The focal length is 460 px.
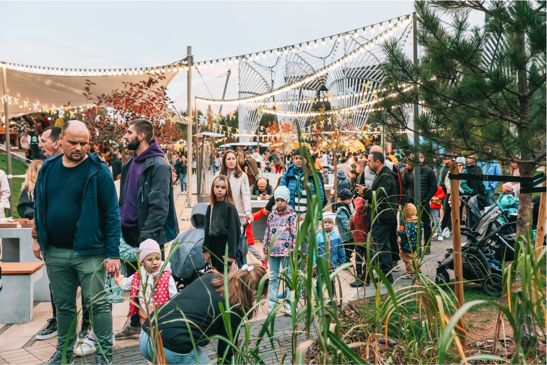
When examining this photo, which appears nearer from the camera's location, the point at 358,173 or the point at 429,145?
the point at 429,145

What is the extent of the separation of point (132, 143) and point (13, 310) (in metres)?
2.09

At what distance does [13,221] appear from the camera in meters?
5.72

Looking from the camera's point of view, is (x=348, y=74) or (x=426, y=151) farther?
(x=348, y=74)

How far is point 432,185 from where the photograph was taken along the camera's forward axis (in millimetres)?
7883

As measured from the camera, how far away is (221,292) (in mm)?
2656

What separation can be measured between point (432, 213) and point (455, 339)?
6669 mm

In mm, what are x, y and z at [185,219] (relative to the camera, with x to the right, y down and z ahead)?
(-2220, 924, 11633)

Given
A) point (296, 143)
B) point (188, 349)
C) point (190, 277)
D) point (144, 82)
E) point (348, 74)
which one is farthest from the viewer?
point (348, 74)

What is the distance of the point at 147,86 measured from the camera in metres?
8.91

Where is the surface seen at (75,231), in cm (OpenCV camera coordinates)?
(-141, 35, 330)

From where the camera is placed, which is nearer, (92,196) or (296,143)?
(92,196)

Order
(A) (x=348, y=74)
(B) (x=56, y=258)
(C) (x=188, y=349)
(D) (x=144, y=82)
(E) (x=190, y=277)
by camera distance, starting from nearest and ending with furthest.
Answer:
(C) (x=188, y=349) → (B) (x=56, y=258) → (E) (x=190, y=277) → (D) (x=144, y=82) → (A) (x=348, y=74)

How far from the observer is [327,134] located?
669 inches

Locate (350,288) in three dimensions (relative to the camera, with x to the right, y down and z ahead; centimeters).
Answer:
(96, 132, 575)

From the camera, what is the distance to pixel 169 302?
93.4 inches

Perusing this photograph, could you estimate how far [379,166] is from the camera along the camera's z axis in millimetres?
6109

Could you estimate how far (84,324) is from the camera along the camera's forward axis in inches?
159

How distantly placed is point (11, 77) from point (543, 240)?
12.5 metres

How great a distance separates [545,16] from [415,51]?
4.53 m

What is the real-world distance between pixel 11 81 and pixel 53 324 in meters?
10.2

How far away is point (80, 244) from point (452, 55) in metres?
2.95

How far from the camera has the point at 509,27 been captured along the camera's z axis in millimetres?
3193
